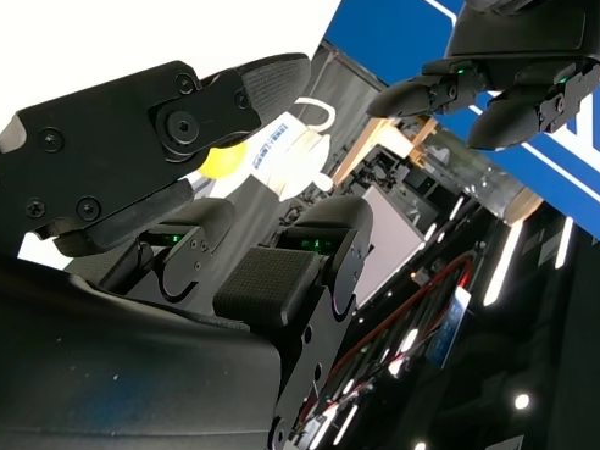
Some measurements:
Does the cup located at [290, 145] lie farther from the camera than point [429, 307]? No
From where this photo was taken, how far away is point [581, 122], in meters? The camera is 1.000 meters from point [581, 122].
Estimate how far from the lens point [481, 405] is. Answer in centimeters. Depth: 365.8 centimeters.
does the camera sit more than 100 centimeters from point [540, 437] Yes
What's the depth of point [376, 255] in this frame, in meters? It's about 1.651 meters away.
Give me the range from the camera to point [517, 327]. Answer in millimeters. Approximately 3994 millimeters.
